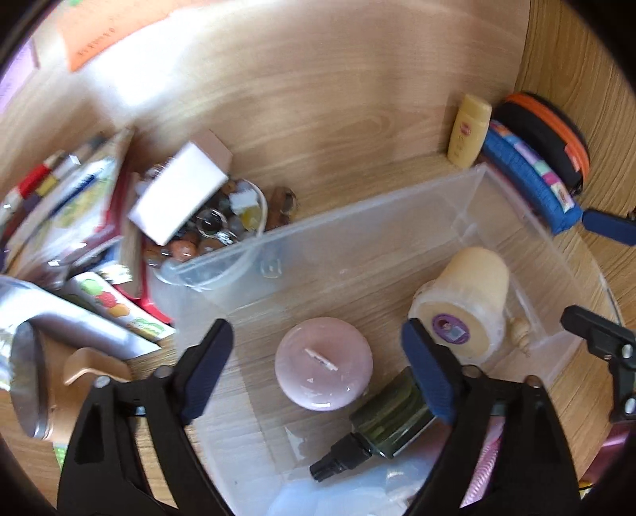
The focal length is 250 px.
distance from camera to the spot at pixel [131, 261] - 13.0 cm
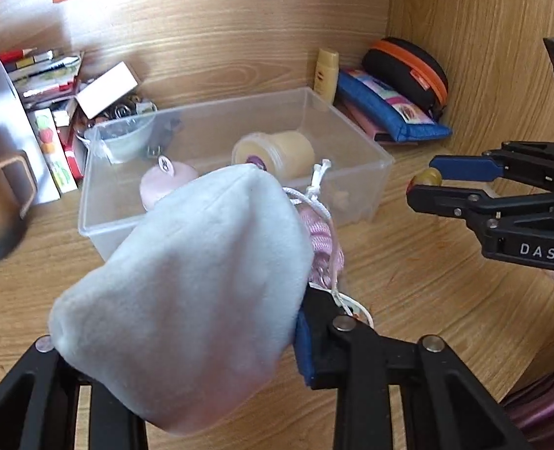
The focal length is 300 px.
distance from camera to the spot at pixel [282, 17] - 36.7 cm
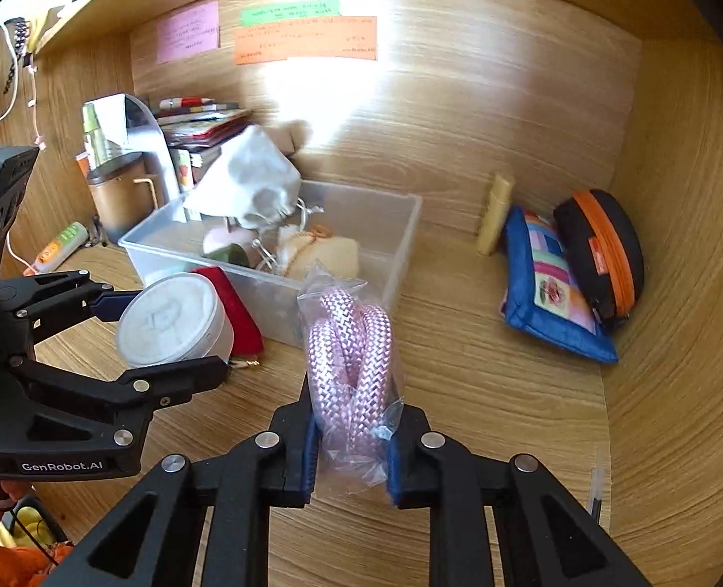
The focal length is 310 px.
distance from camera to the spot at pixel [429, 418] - 20.6 cm
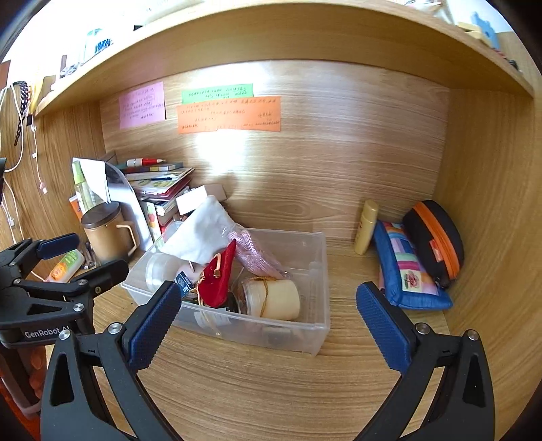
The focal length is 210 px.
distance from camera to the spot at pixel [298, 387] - 18.4 cm
